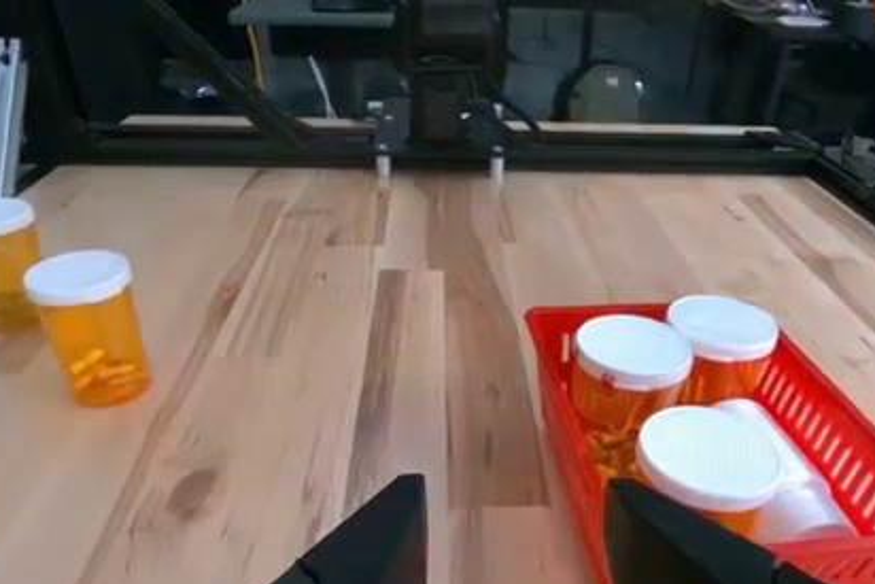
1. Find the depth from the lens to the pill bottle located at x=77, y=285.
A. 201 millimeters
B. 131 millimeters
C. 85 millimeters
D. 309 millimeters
D
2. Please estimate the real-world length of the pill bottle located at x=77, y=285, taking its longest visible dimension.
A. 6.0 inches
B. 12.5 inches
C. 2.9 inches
C
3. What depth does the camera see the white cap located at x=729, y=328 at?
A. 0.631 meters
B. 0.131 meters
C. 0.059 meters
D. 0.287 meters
D
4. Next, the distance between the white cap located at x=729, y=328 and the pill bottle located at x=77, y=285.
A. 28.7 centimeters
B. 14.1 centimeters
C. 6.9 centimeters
A
